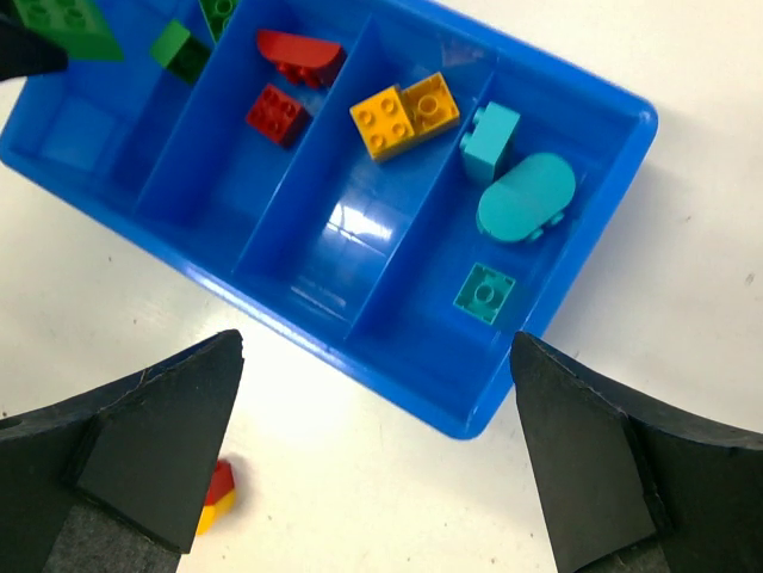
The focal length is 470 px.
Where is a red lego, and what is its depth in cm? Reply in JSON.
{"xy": [308, 60], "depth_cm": 30.9}
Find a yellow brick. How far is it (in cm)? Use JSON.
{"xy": [383, 118], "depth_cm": 29.1}
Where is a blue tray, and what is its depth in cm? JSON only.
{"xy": [348, 251], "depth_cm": 33.8}
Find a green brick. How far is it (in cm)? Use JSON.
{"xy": [73, 24], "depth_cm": 24.8}
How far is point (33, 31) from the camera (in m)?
0.233
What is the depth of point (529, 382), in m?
0.128
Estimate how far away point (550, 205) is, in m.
0.283
